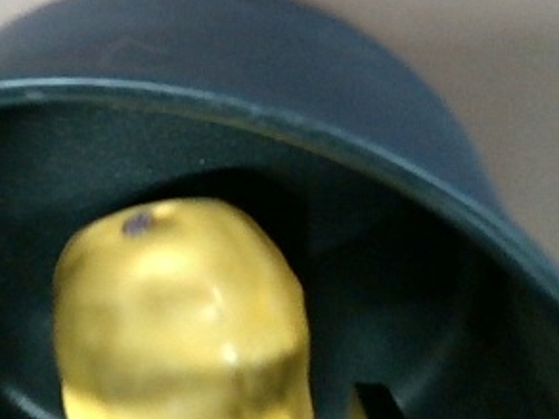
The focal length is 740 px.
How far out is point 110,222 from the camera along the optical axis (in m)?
0.161

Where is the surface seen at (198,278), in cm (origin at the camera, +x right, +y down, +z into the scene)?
(-1.7, 1.4, 15.5)

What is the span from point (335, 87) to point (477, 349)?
0.321ft

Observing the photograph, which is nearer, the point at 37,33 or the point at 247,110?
the point at 247,110

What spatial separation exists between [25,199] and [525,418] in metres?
0.127

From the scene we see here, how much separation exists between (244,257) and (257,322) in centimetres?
1.4

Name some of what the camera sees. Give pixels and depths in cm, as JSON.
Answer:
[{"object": "potato", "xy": [182, 358], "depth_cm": 15.7}]

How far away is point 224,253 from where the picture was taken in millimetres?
157

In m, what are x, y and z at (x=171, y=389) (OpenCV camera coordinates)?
(-0.023, 0.037, 0.158)

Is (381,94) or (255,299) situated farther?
(255,299)

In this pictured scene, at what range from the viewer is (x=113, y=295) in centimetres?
15.6

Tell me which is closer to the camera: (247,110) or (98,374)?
(247,110)

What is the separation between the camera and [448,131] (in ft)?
0.505

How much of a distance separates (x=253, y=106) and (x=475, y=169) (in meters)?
0.064

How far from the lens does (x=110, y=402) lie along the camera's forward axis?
159 millimetres

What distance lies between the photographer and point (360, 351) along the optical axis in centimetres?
20.6

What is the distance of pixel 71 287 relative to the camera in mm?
161

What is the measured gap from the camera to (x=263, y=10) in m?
0.153
